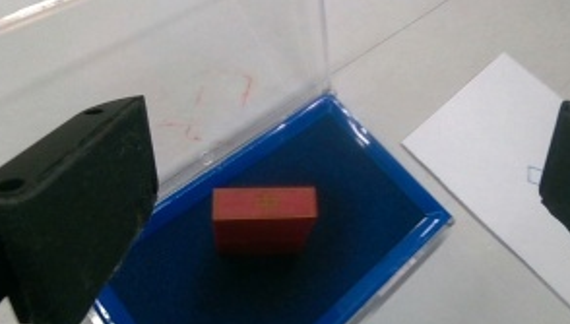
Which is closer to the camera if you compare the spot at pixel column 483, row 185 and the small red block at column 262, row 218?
small red block at column 262, row 218
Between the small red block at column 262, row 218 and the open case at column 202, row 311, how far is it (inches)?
2
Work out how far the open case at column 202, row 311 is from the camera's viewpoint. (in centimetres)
16
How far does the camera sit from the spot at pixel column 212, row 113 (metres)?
0.21
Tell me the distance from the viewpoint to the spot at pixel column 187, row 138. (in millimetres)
204
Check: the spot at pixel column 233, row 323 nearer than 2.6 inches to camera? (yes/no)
no
